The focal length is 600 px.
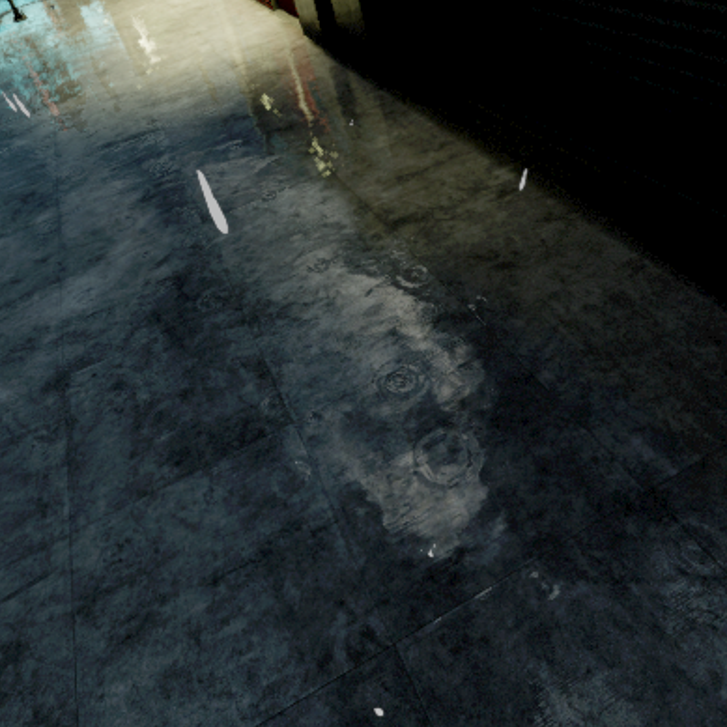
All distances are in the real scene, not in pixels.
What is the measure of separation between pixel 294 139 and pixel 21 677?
4793 mm

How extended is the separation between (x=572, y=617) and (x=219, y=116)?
20.4ft

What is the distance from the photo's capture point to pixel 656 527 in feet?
8.59

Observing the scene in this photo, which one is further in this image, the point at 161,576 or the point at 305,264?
the point at 305,264

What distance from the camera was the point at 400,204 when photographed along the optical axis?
4.62 metres

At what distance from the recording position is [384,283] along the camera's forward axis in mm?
4021

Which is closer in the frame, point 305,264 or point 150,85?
point 305,264

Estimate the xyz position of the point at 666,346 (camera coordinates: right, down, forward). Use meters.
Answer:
(1.60, -0.11, 3.20)

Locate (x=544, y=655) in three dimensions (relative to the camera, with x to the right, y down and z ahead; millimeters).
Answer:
(670, 1054, 2412)

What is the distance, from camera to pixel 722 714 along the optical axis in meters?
2.19

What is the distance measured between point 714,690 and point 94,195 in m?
6.07

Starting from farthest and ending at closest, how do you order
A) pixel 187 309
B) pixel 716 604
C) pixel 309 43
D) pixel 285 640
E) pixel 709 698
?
pixel 309 43
pixel 187 309
pixel 285 640
pixel 716 604
pixel 709 698

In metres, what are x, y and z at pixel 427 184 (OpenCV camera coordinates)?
(0.52, -1.49, 4.75)

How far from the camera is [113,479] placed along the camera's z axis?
3.39 metres

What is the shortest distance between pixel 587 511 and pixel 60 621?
2.41 meters

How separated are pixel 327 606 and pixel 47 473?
1.88 metres

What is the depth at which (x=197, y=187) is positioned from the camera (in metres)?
5.54

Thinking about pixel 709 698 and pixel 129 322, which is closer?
pixel 709 698

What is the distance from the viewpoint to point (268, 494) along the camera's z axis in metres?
3.12

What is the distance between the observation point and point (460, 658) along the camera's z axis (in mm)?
2464

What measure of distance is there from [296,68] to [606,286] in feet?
18.1

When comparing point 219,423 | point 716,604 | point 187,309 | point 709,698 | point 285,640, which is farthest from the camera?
point 187,309

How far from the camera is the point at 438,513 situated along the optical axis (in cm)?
286
